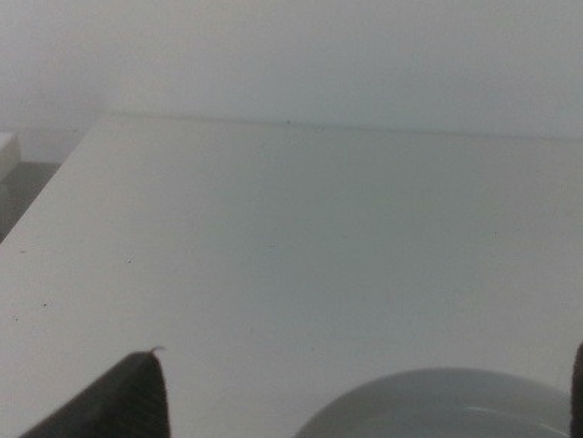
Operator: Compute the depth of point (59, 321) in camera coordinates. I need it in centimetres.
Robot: 39.1
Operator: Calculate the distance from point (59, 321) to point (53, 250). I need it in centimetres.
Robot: 7.4
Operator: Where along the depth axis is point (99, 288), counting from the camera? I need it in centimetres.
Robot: 41.7
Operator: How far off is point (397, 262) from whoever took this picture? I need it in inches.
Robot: 17.5
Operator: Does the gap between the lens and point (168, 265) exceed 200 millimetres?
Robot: Yep
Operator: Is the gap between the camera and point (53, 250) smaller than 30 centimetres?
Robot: Nope
